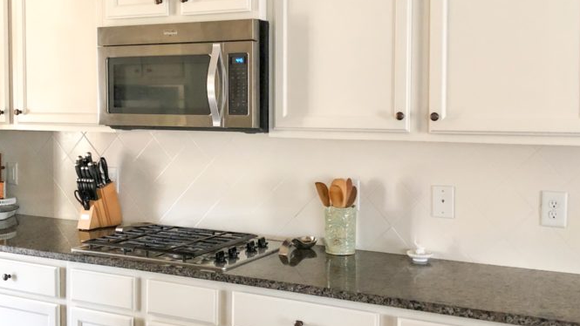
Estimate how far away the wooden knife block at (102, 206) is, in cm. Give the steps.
Opposite edges: (108, 183), (108, 228)
Real size ~ 21.3 cm
Size in pixels = 228 - 183 = 45 px
Focal length ~ 710 px
Depth = focal length * real size / size in pixels = 710 * 21.3 / 45 = 336.1 cm
